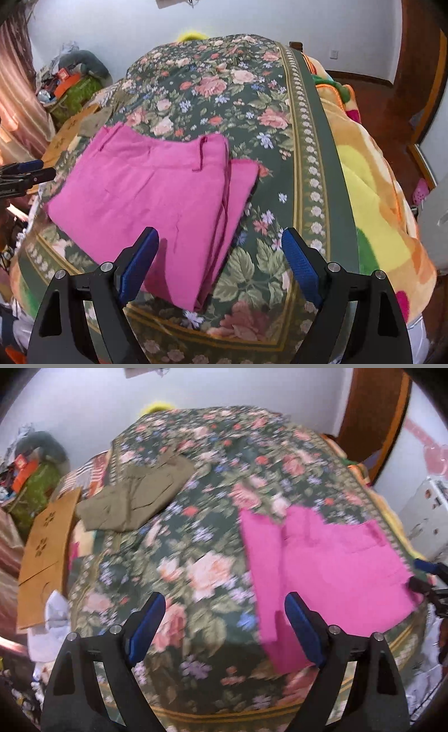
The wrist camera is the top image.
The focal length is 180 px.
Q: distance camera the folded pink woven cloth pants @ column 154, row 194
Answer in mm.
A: 159 mm.
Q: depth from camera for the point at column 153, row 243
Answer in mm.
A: 104 mm.
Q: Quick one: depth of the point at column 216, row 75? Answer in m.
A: 0.339 m.
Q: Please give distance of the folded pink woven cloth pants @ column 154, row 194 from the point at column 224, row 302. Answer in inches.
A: 4.4 in.
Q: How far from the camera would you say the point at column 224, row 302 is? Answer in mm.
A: 108 mm.
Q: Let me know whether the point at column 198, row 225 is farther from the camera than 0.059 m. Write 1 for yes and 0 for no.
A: 1
